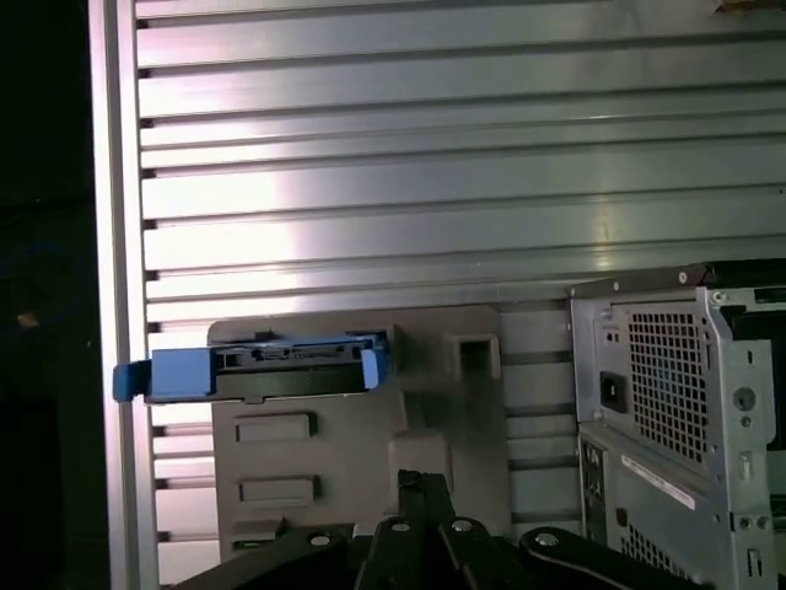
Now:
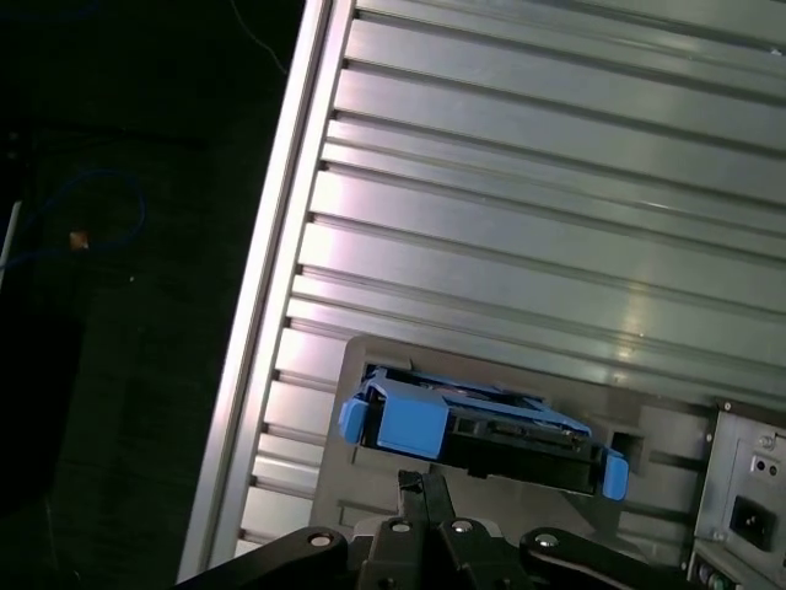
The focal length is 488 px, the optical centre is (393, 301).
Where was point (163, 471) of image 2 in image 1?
hidden
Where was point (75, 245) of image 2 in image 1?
[25, 325]
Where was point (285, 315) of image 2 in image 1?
[147, 321]
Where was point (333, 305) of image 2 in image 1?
[192, 300]
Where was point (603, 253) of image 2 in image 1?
[428, 182]
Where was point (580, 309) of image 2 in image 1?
[419, 240]
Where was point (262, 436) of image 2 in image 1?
[156, 440]
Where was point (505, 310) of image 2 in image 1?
[350, 260]
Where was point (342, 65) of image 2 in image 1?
[139, 75]
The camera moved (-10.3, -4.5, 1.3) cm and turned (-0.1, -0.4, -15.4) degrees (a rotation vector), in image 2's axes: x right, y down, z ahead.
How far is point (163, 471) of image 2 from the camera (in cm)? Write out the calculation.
In image 1: hidden, so can't triangulate
Depth by eye ≈ 113.1 cm
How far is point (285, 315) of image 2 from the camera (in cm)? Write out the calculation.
In image 1: (147, 321)
Lens distortion: small
Without the rotation = (147, 321) rotated by (0.1, 0.4, 15.4) degrees = (155, 255)
Shift in x = 155 − 285 = -130 px
Pixels from centre = 155 − 393 = -238 px
Depth = (focal length × move right − pixels from centre × move ahead) ÷ shift = (488 × (-10.3) − (-238) × 1.3) ÷ (-130) = (-5026.4 − (-309.4)) ÷ (-130) = -4717 ÷ (-130) = 36.3 cm
